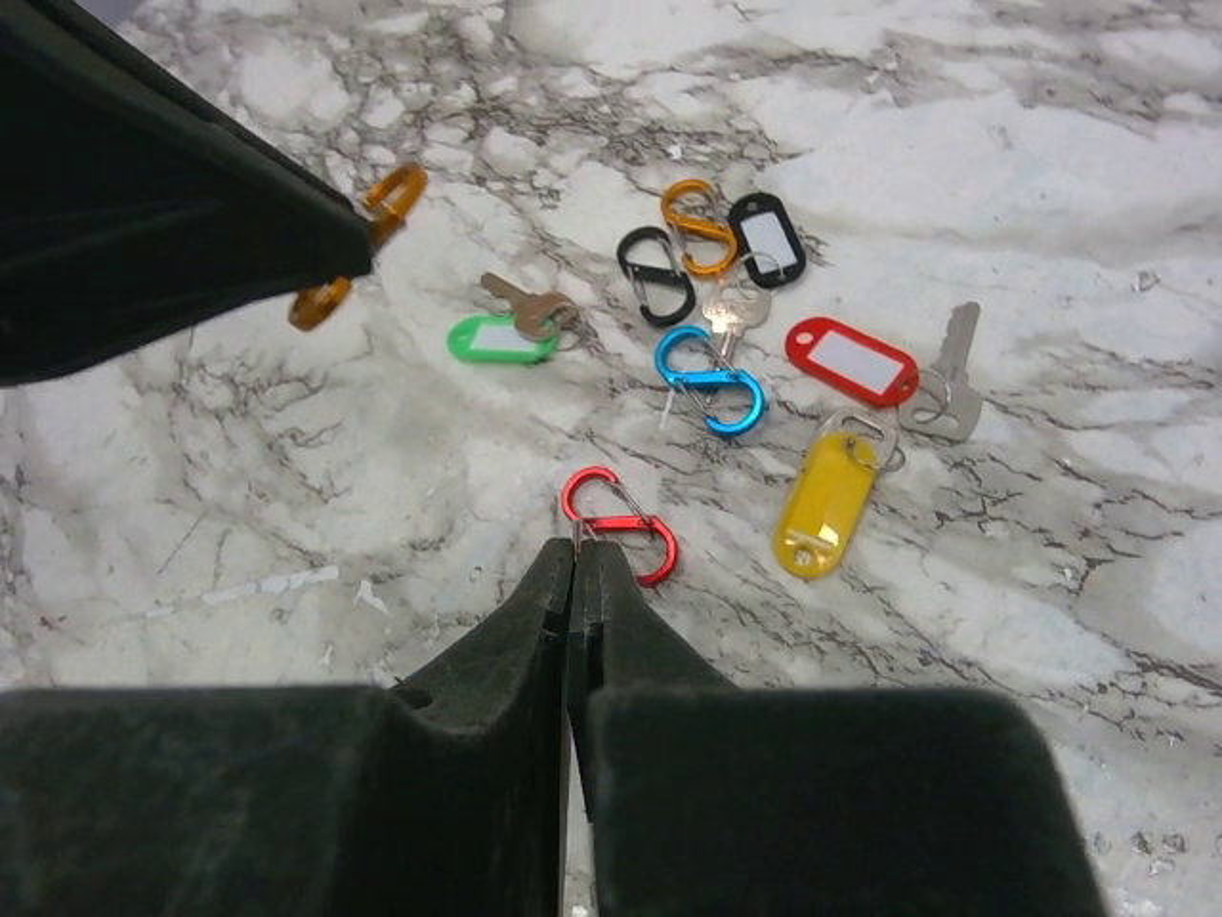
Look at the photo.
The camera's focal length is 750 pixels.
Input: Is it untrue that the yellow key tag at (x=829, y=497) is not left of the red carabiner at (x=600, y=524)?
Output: No
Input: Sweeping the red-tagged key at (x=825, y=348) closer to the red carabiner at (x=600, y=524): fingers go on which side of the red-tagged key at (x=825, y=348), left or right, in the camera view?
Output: Right
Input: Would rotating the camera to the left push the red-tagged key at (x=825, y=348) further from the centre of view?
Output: Yes
